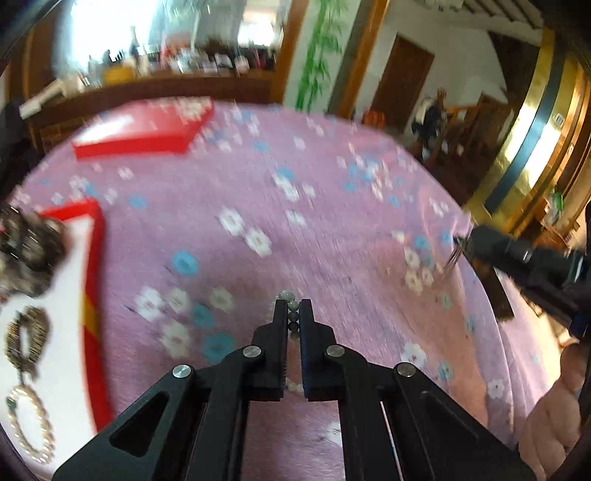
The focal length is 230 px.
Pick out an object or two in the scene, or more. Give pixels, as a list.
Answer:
- pearl bracelet (31, 426)
- open red box (97, 237)
- dark tangled ornament (28, 252)
- dark bracelet (26, 340)

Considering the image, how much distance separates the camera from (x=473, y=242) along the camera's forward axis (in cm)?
10.0

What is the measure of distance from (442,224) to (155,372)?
424 mm

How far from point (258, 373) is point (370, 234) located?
0.225 meters

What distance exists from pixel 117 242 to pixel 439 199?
532mm

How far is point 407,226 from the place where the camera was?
0.293 metres

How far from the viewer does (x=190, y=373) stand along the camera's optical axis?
6.5 centimetres

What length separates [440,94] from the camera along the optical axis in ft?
6.060

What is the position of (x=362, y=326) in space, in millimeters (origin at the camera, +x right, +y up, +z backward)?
(58, -66, -177)

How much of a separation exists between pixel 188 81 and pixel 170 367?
2.454 feet

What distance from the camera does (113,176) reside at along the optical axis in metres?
0.234

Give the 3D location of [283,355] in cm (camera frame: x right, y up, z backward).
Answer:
(-0.4, -4.1, -8.0)

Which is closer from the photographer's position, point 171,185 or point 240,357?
point 240,357

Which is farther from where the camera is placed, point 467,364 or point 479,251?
point 467,364

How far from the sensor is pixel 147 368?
116mm

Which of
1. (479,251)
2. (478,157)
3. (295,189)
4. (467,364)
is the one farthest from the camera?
(478,157)

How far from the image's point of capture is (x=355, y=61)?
0.559 meters

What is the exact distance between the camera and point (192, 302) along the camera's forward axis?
0.159 meters
